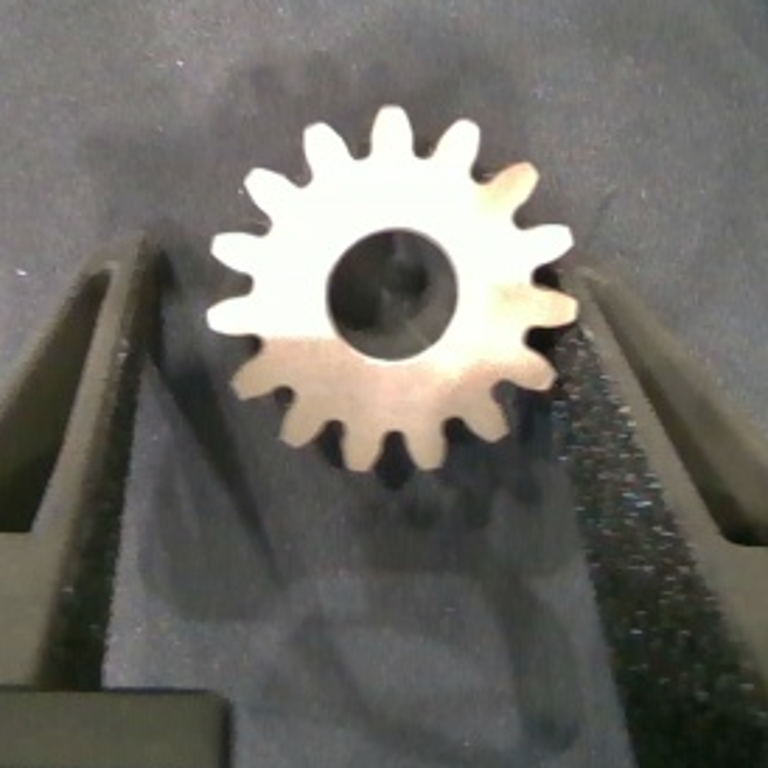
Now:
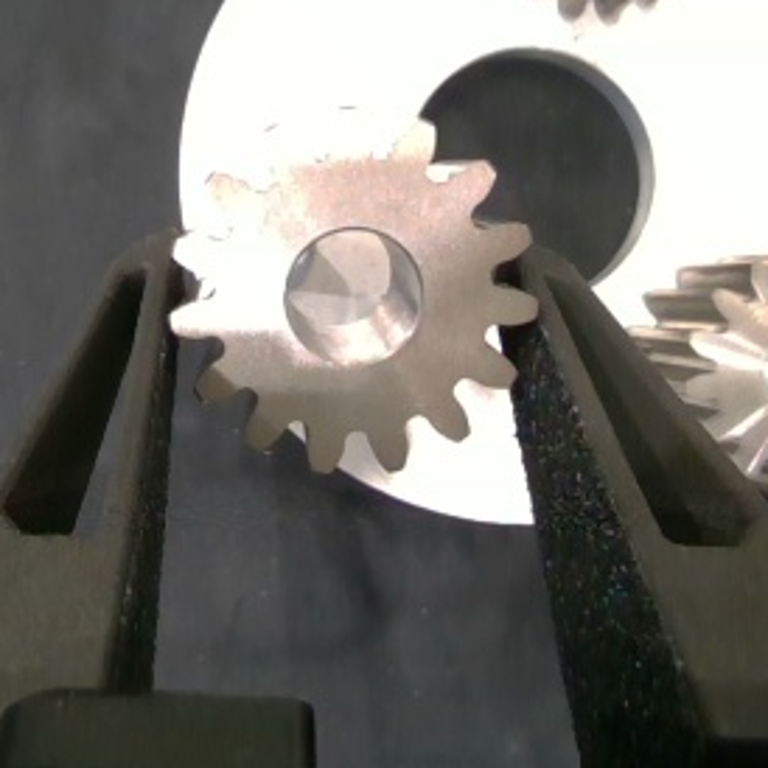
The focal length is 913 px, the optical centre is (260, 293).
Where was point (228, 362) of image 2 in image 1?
moved
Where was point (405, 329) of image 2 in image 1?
moved
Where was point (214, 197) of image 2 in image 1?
moved
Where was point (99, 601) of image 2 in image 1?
on the gripper
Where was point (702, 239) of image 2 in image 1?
out of view
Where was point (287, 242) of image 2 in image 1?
moved
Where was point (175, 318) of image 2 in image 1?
on the gripper
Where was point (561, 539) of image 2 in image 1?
on the gripper
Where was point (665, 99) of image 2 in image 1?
out of view
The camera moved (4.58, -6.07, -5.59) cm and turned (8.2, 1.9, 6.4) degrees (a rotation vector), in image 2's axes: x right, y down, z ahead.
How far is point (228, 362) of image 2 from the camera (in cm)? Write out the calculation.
Same point in image 1: it moved, so can't triangulate
Depth ≈ 10.4 cm
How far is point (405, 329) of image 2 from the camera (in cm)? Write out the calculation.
Same point in image 1: it moved, so can't triangulate
Depth ≈ 10.5 cm
